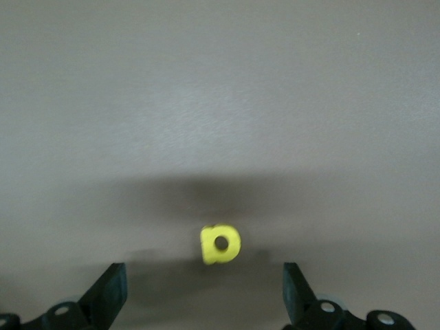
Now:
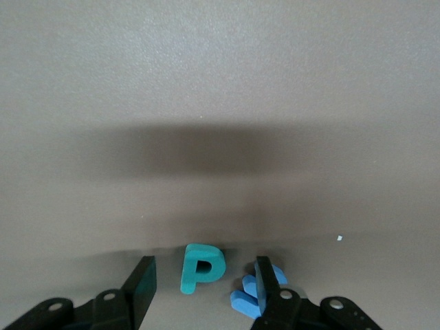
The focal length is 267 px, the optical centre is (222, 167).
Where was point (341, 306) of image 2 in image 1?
on the gripper
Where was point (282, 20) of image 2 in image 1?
[340, 224]
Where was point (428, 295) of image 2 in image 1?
out of view
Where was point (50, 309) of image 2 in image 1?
on the gripper
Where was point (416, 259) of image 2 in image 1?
out of view
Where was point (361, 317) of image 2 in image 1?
on the gripper
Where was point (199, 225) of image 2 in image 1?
out of view
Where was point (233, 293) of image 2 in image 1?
out of view
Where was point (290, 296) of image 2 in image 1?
on the gripper
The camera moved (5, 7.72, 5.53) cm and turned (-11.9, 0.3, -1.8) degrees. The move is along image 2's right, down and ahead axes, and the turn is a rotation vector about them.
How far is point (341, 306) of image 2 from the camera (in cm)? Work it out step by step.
In image 1: it moves with the camera, so can't triangulate
Estimated depth ≈ 10.2 cm
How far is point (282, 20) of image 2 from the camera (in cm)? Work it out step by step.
In image 1: (340, 224)
Lens distortion: small
Corrected for the turn = (340, 224) rotated by (11.9, -0.3, 1.8) degrees = (335, 171)
Disparity in y = 171 - 20 = 151 px
Pixels from centre = 171 - 167 = 4 px
Depth = (focal length · move down - pixels from centre · move ahead) / disparity = (267 · 7.72 - 4 · 5.53) / 151 = (2061.24 - 22.12) / 151 = 2039.12 / 151 = 13.5 cm
